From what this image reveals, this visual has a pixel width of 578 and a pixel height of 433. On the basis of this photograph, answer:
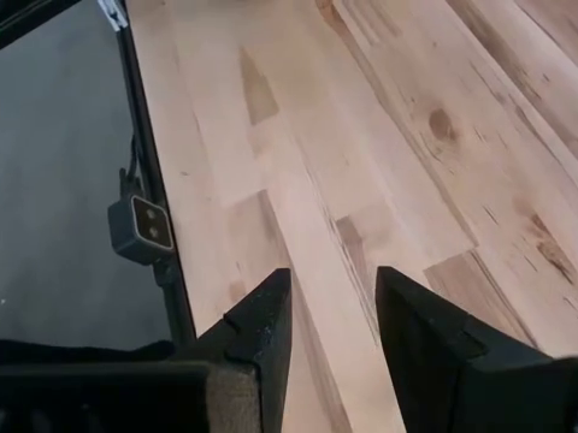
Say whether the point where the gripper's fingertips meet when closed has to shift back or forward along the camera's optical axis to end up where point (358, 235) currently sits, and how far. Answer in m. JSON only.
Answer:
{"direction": "forward", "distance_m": 0.195}

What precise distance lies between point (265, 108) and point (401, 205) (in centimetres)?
16.6

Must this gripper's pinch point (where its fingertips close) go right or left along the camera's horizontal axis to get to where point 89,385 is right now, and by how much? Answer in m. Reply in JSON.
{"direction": "left", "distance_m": 0.032}

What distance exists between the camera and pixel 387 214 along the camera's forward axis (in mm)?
302

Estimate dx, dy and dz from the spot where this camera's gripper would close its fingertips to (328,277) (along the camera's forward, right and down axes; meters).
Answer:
(0.191, 0.016, 0.028)

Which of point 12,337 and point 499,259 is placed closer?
point 499,259

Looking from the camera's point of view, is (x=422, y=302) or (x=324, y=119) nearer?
(x=422, y=302)

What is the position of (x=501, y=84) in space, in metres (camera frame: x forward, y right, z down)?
(0.309, 0.172, -0.106)

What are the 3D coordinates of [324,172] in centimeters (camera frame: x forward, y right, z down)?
(33.4, 3.1, -3.7)

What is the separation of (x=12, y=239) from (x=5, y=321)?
347mm

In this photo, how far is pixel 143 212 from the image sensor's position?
1.080 feet

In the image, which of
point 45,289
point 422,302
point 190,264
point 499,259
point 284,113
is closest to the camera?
point 422,302

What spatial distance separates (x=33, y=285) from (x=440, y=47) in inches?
65.35

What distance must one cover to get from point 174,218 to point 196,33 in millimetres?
232

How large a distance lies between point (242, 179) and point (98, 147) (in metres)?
1.436

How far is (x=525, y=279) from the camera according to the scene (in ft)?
0.834

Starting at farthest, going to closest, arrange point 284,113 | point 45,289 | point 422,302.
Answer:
point 45,289 > point 284,113 > point 422,302

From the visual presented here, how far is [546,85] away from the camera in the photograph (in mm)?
297

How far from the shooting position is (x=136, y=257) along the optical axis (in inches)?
12.76

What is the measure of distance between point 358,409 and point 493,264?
0.444 ft

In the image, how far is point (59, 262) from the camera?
1499mm

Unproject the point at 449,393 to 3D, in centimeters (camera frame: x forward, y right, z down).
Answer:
(6.4, 2.7, 2.9)

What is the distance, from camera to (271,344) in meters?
0.068

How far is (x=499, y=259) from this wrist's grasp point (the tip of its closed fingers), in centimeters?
20.4

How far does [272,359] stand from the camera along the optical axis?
6.9 cm

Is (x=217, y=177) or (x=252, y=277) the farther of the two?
(x=217, y=177)

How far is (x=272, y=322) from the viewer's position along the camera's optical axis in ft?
0.234
